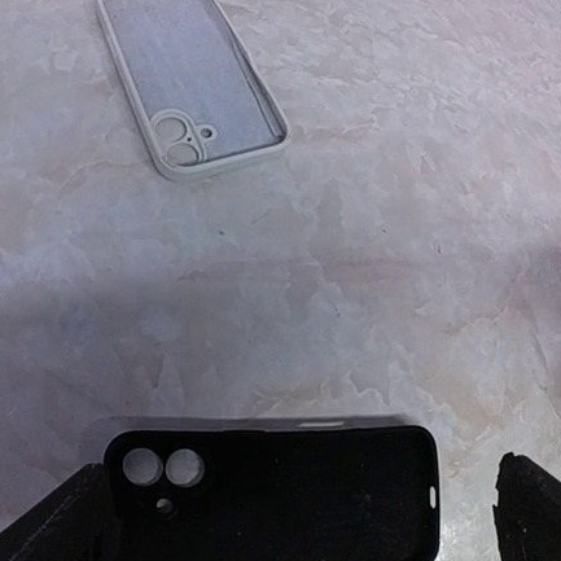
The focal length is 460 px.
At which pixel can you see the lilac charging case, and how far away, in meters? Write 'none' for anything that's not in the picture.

none

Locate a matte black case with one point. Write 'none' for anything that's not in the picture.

(272, 485)

